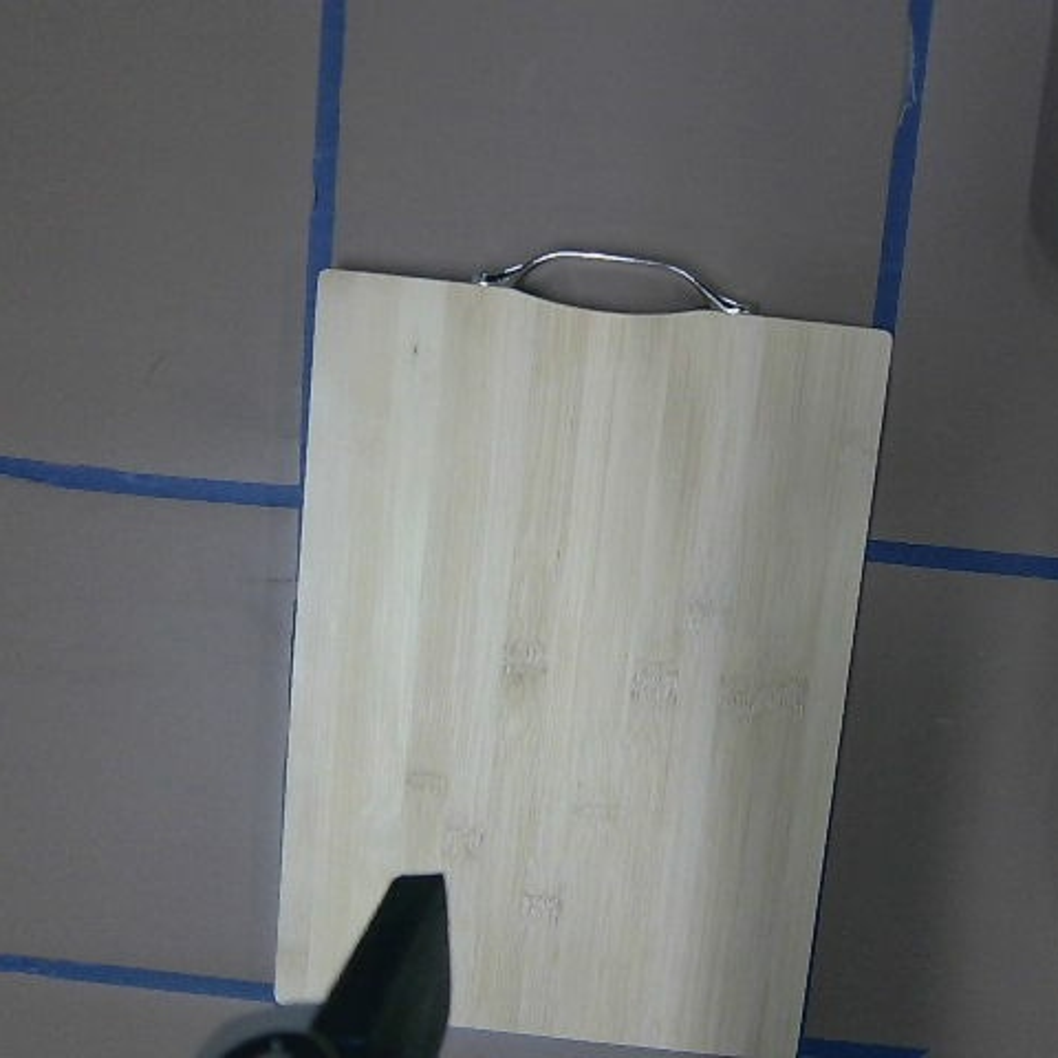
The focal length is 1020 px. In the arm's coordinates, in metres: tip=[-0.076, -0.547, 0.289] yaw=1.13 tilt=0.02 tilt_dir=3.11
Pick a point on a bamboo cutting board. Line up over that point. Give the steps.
Bamboo cutting board: pixel (589, 686)
Going straight down, the gripper lands at: (711, 603)
Gap right in the image ≈ -0.054 m
Gap up in the image ≈ -0.036 m
Image right, in the arm's axes = (cos(yaw), sin(yaw)) = (cos(1.13), sin(1.13)) = (0.427, 0.904)
Image up, in the arm's axes = (-sin(yaw), cos(yaw)) = (-0.904, 0.427)
Move = gap right · image right + gap up · image up = -0.054 · (0.427, 0.904) + (-0.036) · (-0.904, 0.427) = (0.009, -0.064) m
New position = tip + move = (-0.076, -0.547) + (0.009, -0.064) = (-0.067, -0.611) m
Distance to move = √(0.009² + (-0.064)²) = 0.065 m
Already lined up (within 0.02 m)? 0.065 ≥ 0.02, so no
